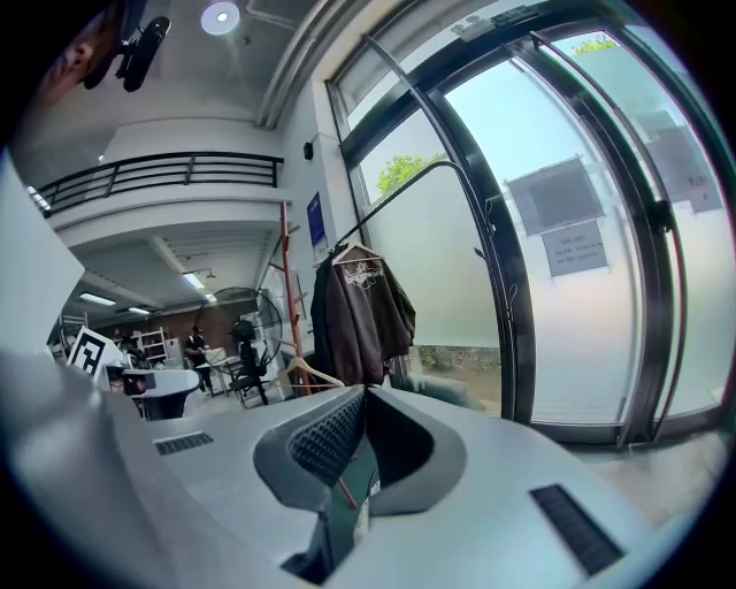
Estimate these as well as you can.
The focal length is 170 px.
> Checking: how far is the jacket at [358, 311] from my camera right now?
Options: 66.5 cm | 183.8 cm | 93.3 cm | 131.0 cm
93.3 cm
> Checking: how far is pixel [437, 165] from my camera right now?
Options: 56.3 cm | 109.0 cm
56.3 cm
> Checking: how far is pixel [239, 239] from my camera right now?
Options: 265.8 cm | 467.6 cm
265.8 cm
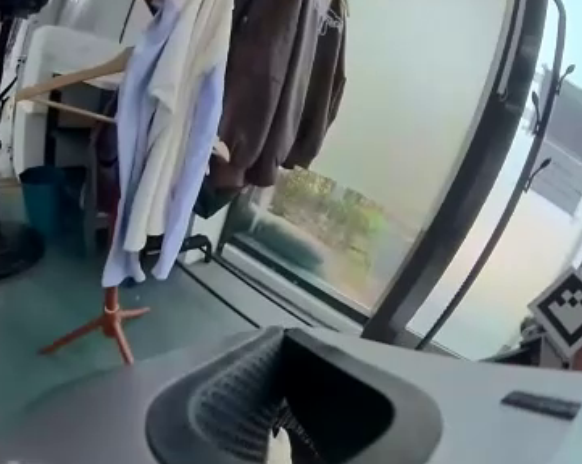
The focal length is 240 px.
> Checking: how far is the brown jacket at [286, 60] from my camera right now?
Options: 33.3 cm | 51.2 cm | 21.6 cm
51.2 cm
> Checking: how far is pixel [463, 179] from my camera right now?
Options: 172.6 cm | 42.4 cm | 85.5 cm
85.5 cm
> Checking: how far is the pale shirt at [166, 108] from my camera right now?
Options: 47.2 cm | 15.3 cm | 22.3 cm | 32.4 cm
32.4 cm
